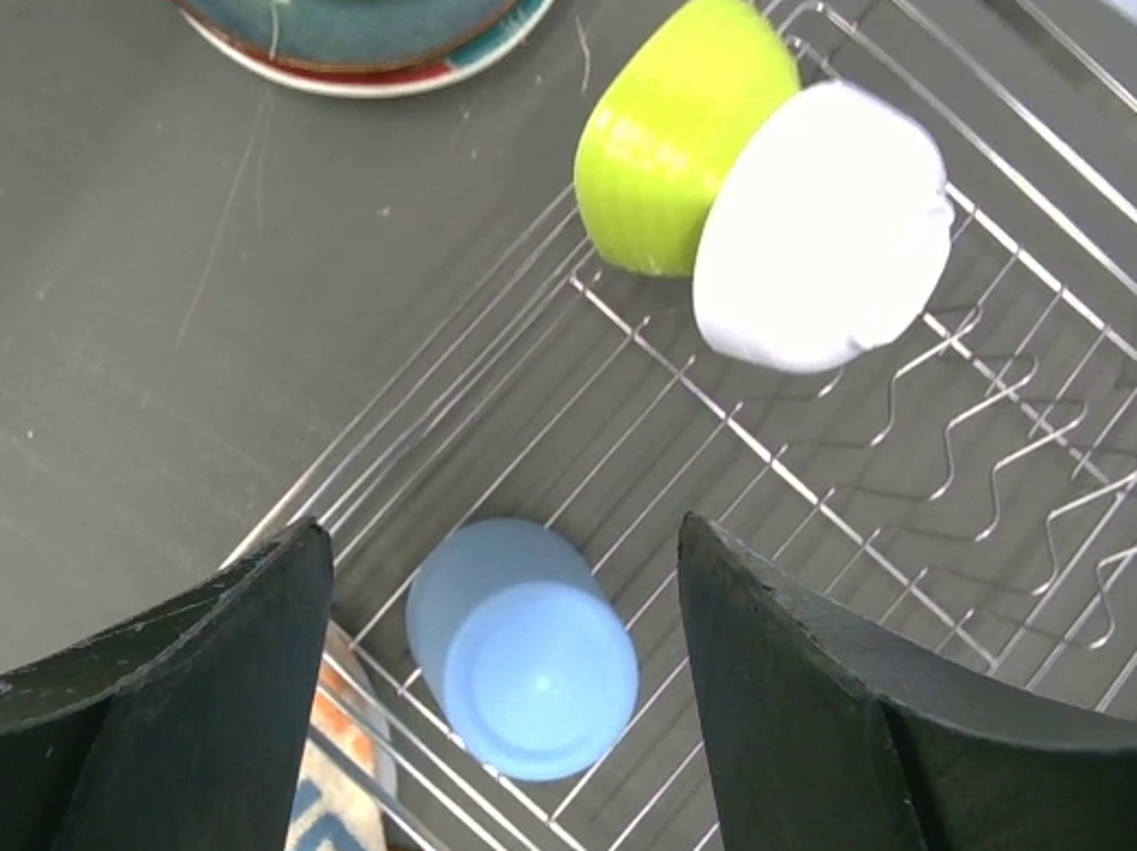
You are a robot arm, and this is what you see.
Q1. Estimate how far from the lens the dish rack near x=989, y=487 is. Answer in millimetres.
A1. 438 millimetres from the camera.

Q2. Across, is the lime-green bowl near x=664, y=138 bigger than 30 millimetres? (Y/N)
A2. Y

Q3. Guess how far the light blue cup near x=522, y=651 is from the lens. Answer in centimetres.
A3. 25.8 centimetres from the camera.

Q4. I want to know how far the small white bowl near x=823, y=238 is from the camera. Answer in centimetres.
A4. Approximately 28.8 centimetres.

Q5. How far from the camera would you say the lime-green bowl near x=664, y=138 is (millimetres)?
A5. Depth: 295 millimetres.

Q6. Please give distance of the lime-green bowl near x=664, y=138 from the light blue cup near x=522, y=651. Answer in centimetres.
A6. My estimate is 17.8 centimetres.

